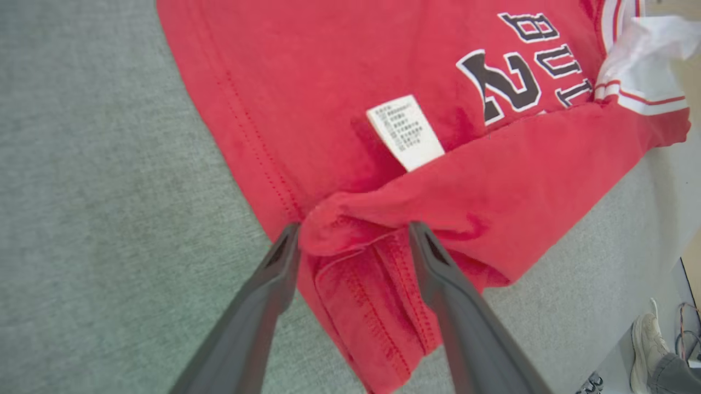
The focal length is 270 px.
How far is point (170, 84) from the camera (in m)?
0.11
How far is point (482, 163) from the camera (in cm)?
13.2
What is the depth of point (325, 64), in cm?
12.7
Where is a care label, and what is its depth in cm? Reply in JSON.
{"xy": [397, 118], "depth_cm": 11.6}
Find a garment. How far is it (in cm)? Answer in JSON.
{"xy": [291, 63], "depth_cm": 12.1}
